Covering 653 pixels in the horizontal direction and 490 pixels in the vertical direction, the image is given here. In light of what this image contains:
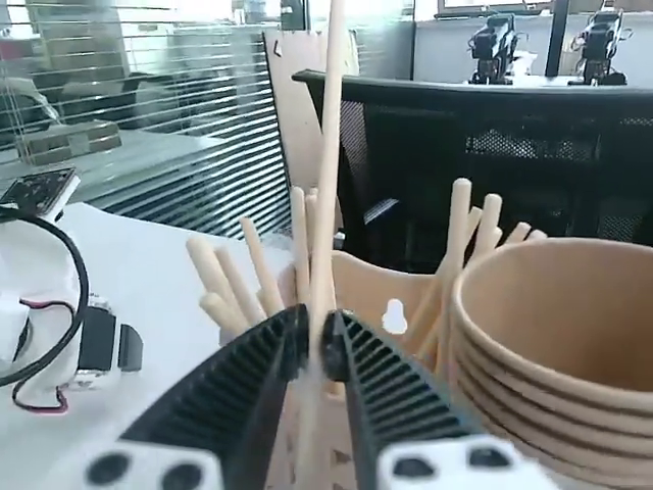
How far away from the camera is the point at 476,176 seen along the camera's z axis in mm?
553

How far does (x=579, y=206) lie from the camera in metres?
0.530

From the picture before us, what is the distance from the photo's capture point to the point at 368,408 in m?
0.093

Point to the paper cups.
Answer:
(556,348)

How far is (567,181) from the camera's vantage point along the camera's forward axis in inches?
20.05

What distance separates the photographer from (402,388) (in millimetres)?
98

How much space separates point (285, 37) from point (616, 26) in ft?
2.094

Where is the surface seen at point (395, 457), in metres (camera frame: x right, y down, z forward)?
(0.010, 0.035, 0.077)

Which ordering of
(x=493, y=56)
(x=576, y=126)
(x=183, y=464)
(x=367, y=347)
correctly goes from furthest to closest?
(x=493, y=56) → (x=576, y=126) → (x=367, y=347) → (x=183, y=464)

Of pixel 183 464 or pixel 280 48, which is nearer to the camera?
pixel 183 464

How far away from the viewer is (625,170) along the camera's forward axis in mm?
476

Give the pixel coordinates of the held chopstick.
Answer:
(327,164)

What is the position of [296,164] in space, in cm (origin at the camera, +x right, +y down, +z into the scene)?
(-9.2, -18.6, 106.4)

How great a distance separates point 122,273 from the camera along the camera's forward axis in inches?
22.19

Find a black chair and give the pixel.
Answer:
[490, 143]

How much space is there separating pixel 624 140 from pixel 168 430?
1.637 feet

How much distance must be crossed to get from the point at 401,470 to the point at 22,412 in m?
0.380

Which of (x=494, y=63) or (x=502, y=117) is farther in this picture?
(x=494, y=63)

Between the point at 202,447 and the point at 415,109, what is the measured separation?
48.6 centimetres

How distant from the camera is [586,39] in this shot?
2.821ft
